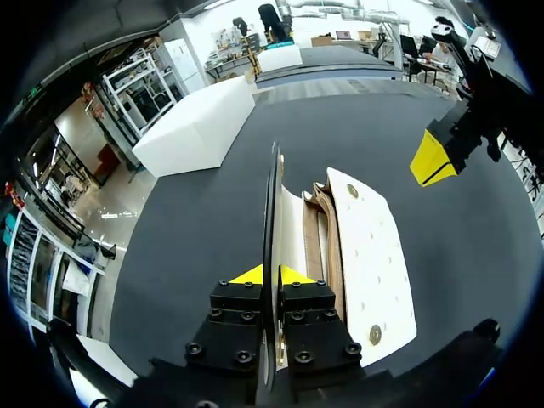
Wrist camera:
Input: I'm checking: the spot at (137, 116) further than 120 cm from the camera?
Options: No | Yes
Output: Yes
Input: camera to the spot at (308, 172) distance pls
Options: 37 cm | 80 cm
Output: 37 cm
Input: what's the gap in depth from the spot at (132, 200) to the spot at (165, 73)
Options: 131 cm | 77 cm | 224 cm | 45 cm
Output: 45 cm
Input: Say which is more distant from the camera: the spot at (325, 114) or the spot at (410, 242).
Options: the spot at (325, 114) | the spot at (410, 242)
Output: the spot at (325, 114)
